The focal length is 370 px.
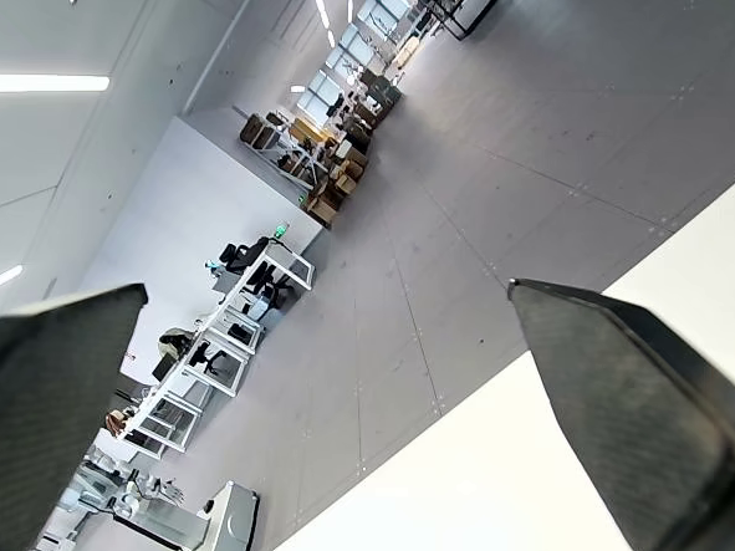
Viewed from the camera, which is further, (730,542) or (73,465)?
(73,465)

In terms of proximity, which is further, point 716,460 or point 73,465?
point 73,465

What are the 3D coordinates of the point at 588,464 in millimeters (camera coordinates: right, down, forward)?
(38, 33, 65)

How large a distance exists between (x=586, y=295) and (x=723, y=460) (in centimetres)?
3.8

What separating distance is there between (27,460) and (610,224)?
147.4cm

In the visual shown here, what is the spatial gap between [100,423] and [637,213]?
1.444m

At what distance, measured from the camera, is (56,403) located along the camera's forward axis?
0.066m

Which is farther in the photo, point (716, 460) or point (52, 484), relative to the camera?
point (52, 484)

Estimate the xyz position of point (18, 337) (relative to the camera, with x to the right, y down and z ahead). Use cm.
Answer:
(-5.7, 1.0, 5.9)

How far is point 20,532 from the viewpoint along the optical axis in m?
0.059

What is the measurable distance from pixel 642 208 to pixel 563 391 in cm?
139.9

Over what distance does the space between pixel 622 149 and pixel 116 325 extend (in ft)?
5.696

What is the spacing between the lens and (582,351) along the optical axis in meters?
0.069

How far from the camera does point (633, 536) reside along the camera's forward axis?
5.6 cm

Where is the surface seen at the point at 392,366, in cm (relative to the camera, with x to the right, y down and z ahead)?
(11.6, 42.6, 174.8)

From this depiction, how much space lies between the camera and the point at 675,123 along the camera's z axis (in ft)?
4.261

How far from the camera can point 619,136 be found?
58.69 inches

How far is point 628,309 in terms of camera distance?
0.223ft

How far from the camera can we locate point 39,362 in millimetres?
61

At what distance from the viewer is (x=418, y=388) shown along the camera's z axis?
1498 millimetres
